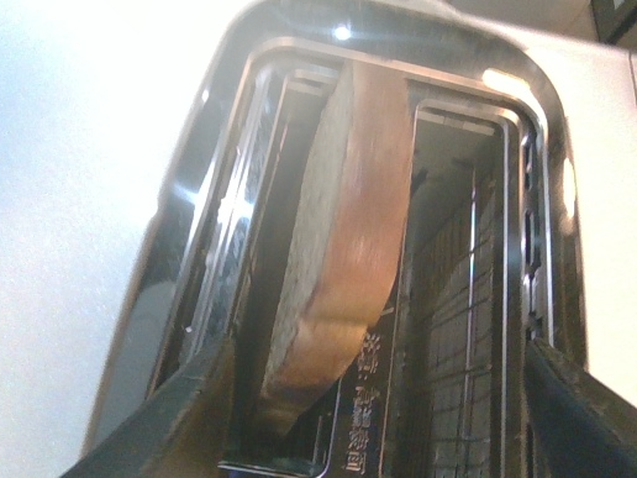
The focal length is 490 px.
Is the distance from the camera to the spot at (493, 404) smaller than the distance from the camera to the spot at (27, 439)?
Yes.

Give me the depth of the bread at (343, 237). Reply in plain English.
It's roughly 5.0 inches from the lens.

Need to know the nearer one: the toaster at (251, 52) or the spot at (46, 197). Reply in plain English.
The toaster at (251, 52) is closer to the camera.

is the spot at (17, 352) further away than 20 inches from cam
No.

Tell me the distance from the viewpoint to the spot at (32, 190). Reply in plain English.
About 14.4 inches.

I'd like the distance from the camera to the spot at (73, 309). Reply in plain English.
Somewhere near 13.3 inches.

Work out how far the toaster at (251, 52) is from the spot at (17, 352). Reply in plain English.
Just about 10.1 inches.

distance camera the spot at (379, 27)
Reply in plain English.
That's 8.2 inches.

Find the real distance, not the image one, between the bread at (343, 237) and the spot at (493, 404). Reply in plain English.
Just about 3.3 inches.

